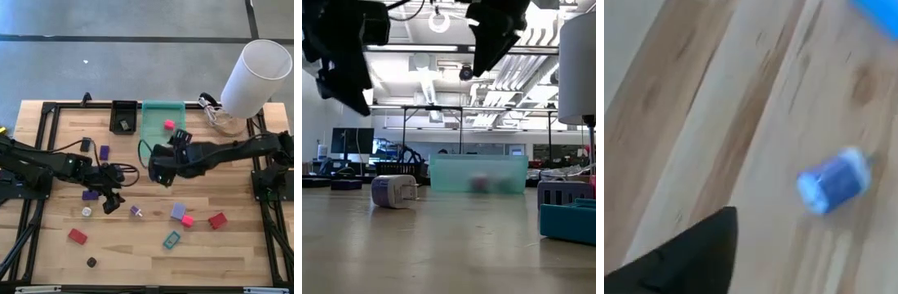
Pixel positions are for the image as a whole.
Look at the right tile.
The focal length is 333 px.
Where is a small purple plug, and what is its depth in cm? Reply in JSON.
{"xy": [834, 179], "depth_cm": 20.4}
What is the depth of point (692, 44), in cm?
22.0
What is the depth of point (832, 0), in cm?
25.9
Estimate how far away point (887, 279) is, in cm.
23.3
